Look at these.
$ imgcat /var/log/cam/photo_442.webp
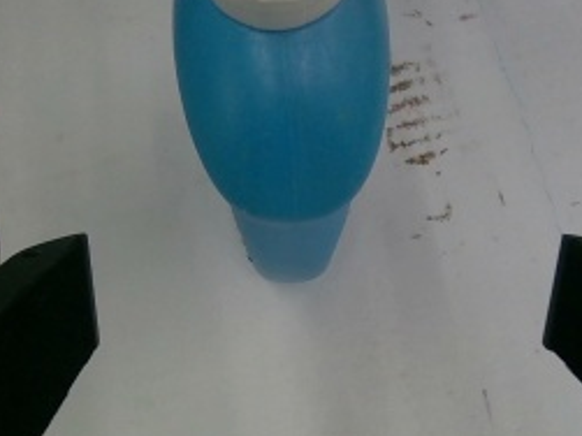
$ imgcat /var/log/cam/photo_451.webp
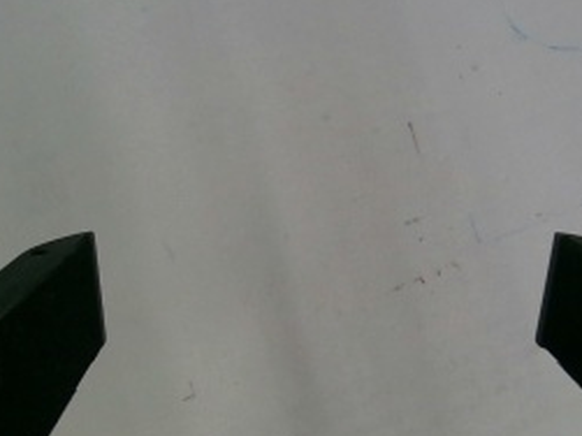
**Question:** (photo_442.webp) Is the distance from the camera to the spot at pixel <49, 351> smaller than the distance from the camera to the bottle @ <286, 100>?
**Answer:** Yes.

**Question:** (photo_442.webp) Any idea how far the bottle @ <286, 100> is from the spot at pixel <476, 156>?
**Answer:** About 0.201 m.

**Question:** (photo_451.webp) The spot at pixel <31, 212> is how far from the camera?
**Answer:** Roughly 0.220 m.

